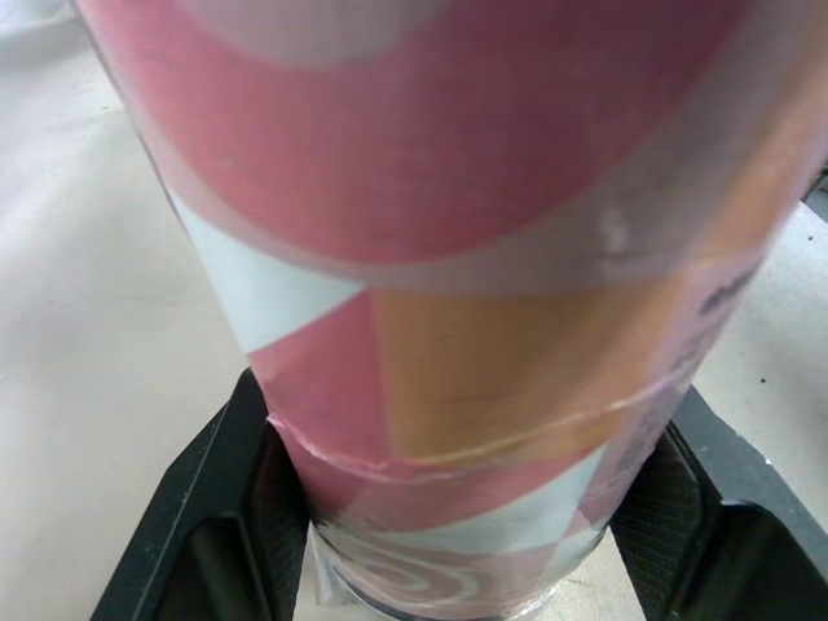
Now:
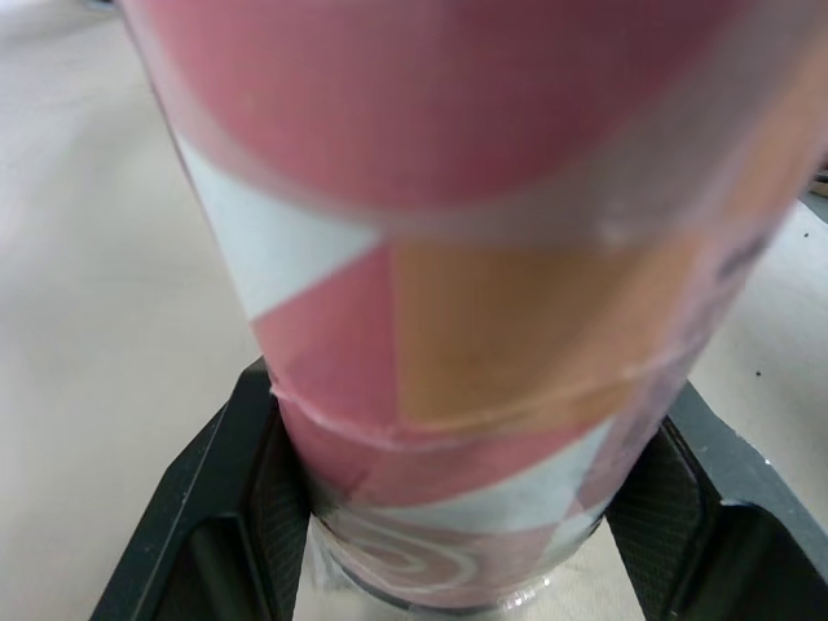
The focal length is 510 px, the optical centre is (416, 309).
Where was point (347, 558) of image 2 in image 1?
[352, 575]
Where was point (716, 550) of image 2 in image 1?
on the gripper
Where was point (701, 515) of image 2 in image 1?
on the gripper
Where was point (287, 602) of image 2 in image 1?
on the gripper
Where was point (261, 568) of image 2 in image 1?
on the gripper
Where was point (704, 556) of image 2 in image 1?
on the gripper
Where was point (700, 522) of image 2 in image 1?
on the gripper
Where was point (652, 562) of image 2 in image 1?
on the gripper
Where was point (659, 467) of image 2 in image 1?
on the gripper
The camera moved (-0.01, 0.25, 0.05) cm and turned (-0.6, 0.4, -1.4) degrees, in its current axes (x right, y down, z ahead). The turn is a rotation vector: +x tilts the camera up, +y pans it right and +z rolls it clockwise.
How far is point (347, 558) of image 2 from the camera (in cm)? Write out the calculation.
Same point in image 1: (352, 575)
Lens distortion: small
Corrected for the turn = (352, 575) rotated by (0.6, -0.4, 1.4) degrees = (342, 567)
Disparity in y = 567 - 558 = 9 px, too small to triangulate
Depth by eye: about 7.7 cm
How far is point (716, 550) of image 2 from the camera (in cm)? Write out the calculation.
Same point in image 1: it moves with the camera, so can't triangulate
Depth by eye: about 5.9 cm
